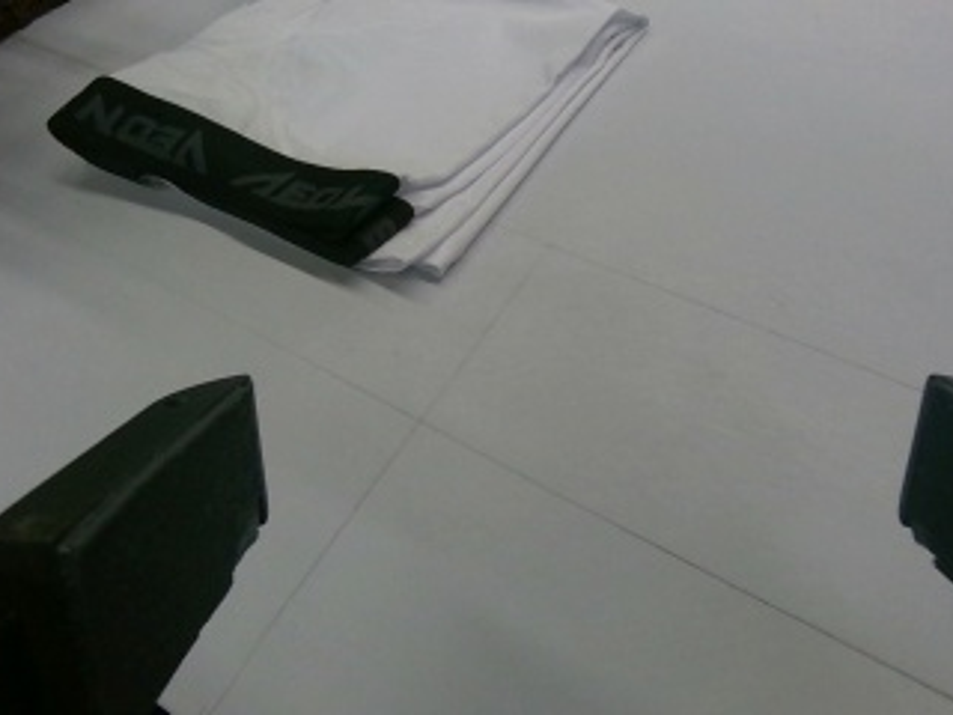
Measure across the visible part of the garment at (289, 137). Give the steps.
Actual size ~ 21.7 cm
Edges: (61, 137), (552, 137)
Apparent size = 552 - 61 = 491 px
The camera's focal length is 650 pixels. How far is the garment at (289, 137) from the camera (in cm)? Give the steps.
Distance from the camera = focal length * actual size / apparent size = 650 * 21.7 / 491 = 28.7 cm
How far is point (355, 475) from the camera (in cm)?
21.4
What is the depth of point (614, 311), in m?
0.245
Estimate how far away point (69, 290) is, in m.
0.264
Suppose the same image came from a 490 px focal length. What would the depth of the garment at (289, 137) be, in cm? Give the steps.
Distance from the camera = focal length * actual size / apparent size = 490 * 21.7 / 491 = 21.7 cm
